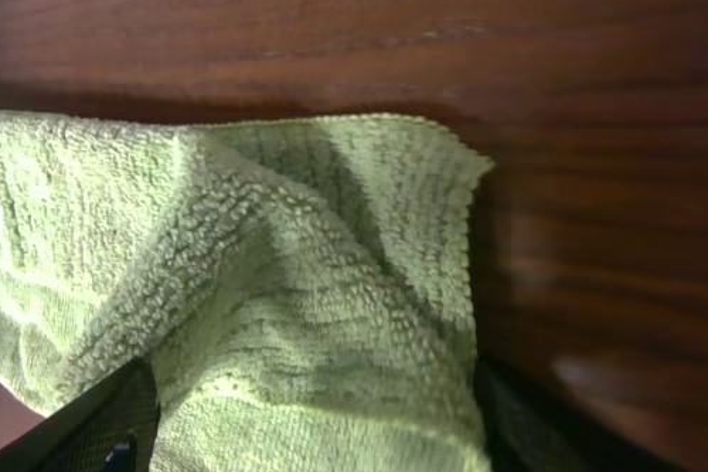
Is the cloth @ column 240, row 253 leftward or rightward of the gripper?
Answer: The cloth @ column 240, row 253? left.
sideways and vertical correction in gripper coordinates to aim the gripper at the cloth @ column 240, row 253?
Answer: You'd move 0.5 in to the left and 0.9 in up.
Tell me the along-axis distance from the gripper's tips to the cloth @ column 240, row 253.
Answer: About 0.7 in, forward only.
